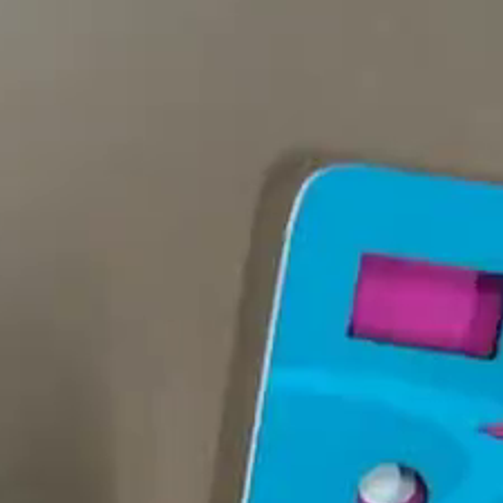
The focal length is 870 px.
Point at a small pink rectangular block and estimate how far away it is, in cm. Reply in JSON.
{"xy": [421, 305], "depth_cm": 13.7}
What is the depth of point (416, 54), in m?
0.134
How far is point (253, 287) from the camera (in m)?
0.142
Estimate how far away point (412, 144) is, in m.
0.137
